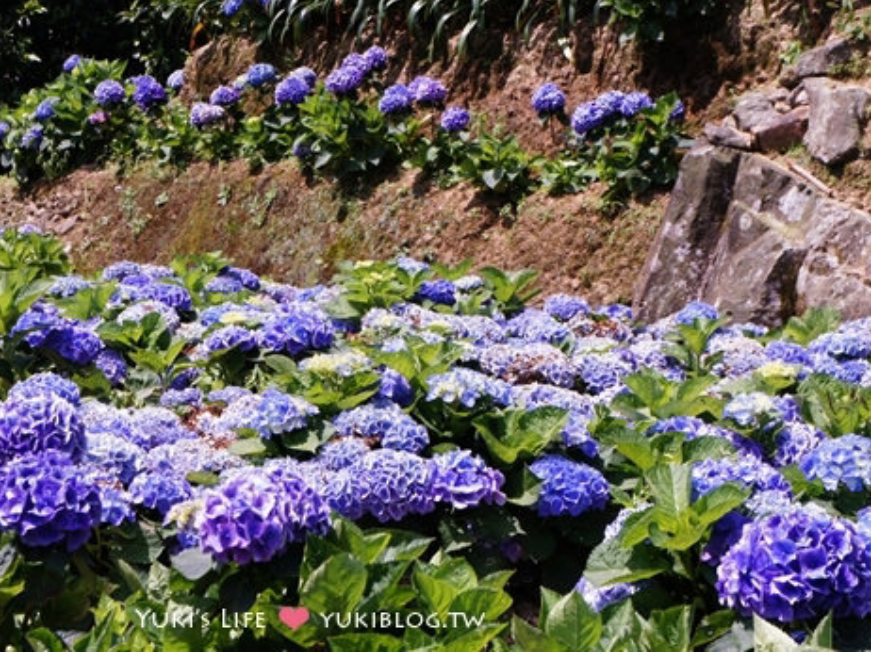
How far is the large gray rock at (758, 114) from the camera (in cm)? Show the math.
Edges: (735, 121), (772, 100)
Actual size ~ 19.4 cm
Apparent size = sqrt((772 - 735)**2 + (121 - 100)**2) = 43 px
Focal length ~ 1190 px
Depth = focal length * actual size / apparent size = 1190 * 19.4 / 43 = 536.9 cm
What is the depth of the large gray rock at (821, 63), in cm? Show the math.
Edges: (780, 80), (853, 46)
Actual size ~ 36.2 cm
Apparent size = sqrt((853 - 780)**2 + (80 - 46)**2) = 81 px
Depth = focal length * actual size / apparent size = 1190 * 36.2 / 81 = 531.8 cm
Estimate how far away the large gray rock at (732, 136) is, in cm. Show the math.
Edges: (703, 130), (755, 143)
Actual size ~ 23.7 cm
Apparent size = sqrt((755 - 703)**2 + (143 - 130)**2) = 54 px
Depth = focal length * actual size / apparent size = 1190 * 23.7 / 54 = 522.3 cm
